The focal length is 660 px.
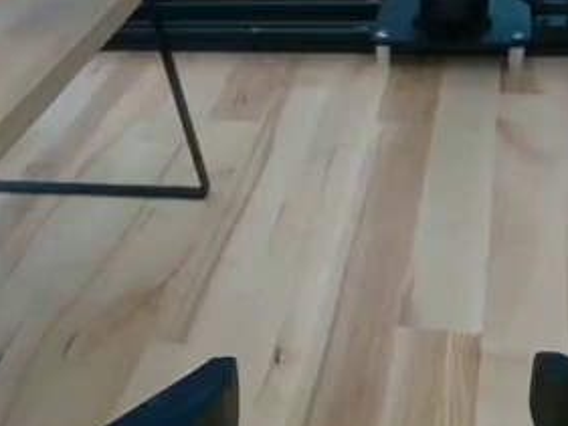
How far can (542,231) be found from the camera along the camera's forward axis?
38.5cm

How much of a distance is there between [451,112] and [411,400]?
25.8 cm

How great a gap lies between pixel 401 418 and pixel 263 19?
0.43 meters

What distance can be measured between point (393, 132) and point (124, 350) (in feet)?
0.81

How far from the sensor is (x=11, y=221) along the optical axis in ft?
1.54

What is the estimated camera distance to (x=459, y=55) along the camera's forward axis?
21.92 inches

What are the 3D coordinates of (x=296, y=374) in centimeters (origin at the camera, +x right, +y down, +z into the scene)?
(0.7, 8.3, 33.2)

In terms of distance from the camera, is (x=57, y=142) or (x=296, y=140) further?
(x=57, y=142)

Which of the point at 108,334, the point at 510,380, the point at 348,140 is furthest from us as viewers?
the point at 348,140

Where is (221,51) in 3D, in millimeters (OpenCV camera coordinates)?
(-56, -147, 621)

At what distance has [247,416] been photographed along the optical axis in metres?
0.32

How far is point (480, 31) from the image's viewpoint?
0.53 m

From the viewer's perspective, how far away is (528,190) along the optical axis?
41.6cm

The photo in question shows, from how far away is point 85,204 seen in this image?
471 mm

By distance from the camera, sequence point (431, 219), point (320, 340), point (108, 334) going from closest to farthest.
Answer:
1. point (320, 340)
2. point (108, 334)
3. point (431, 219)

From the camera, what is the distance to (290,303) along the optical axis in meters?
0.37

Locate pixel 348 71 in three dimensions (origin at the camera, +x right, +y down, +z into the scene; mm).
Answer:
(55, -118, 562)

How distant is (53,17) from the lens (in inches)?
13.21

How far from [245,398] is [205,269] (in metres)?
0.10

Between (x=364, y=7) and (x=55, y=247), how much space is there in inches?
13.59

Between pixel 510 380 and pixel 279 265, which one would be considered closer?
pixel 510 380

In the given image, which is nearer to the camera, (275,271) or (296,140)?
(275,271)

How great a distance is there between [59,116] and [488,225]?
0.37m
